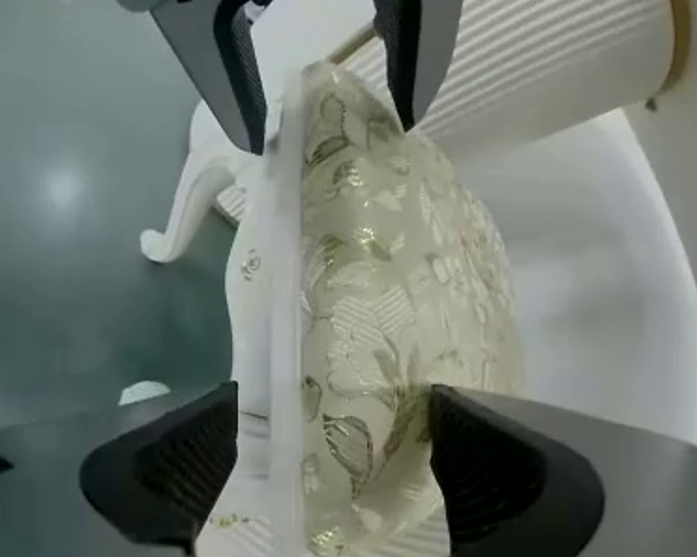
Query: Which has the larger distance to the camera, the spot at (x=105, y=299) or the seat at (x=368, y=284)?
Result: spot at (x=105, y=299)
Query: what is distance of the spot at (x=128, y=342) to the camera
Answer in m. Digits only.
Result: 0.370
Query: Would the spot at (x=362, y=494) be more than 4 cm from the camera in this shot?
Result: Yep.
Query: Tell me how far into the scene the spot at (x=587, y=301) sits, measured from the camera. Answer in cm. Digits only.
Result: 41.6
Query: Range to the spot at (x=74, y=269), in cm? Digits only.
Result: 31.7
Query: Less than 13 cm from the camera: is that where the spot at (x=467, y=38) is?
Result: Nope.
